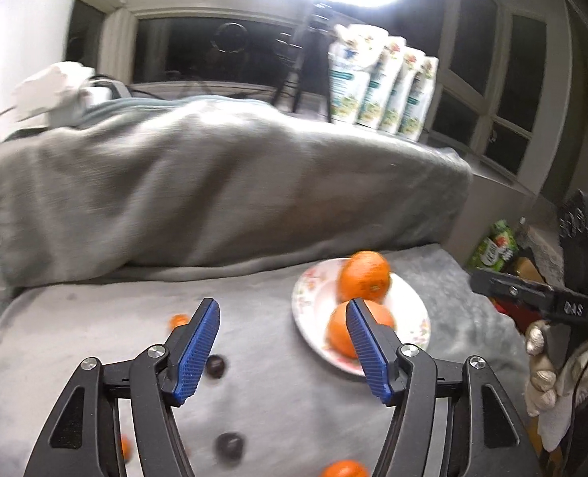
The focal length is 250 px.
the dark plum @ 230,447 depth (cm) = 14
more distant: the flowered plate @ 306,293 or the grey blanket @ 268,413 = flowered plate
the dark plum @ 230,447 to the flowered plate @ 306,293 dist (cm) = 19
